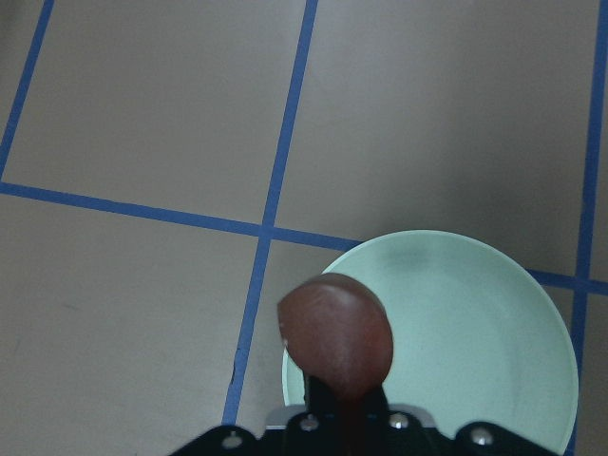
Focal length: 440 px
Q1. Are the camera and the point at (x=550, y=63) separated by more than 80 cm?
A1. no

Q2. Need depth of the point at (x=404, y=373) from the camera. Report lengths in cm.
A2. approx. 32.2 cm

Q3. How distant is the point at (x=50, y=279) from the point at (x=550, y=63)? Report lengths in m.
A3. approx. 0.442 m

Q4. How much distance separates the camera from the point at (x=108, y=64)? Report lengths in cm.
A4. approx. 38.5 cm

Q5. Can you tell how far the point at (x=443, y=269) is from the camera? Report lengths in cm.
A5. approx. 32.6 cm

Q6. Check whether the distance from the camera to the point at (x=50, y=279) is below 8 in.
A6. no

